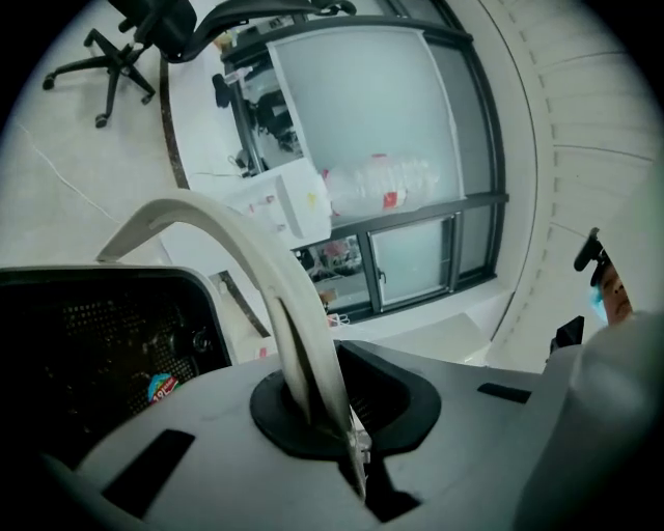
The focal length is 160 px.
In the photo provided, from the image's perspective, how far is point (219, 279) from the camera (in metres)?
0.91

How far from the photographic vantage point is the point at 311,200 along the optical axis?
0.52m

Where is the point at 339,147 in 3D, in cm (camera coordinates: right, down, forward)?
(5.3, -80.9, 92.5)

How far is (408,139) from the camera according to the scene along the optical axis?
87.4 centimetres

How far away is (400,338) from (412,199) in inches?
42.85

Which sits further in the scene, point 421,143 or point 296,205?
point 421,143

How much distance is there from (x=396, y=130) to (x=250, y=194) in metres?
1.08

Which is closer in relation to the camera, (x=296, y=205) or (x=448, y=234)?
(x=296, y=205)

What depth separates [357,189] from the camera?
0.56m

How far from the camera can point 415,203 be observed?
0.58 metres

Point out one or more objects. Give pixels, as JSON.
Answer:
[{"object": "small round sticker", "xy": [162, 388]}]

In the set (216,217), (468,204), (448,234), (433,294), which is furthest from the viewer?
(433,294)

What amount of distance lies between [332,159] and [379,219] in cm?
53.5

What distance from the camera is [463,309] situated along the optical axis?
116.4cm

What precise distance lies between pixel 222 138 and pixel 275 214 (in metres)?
0.67

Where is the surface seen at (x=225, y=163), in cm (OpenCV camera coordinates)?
(-58.3, -56.3, 67.2)

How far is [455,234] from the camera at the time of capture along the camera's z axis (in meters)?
1.11

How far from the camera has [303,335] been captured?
6.4cm
